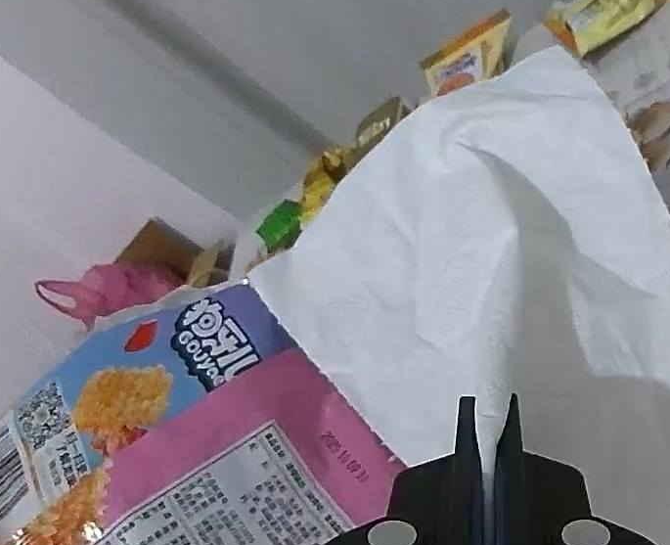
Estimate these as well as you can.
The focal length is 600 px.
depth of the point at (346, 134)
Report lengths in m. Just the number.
1.33
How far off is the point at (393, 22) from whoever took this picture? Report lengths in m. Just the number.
1.06
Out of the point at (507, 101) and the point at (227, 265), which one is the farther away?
point at (227, 265)
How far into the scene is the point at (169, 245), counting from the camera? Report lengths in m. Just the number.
1.44
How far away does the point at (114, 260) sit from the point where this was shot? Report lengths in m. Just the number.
1.54
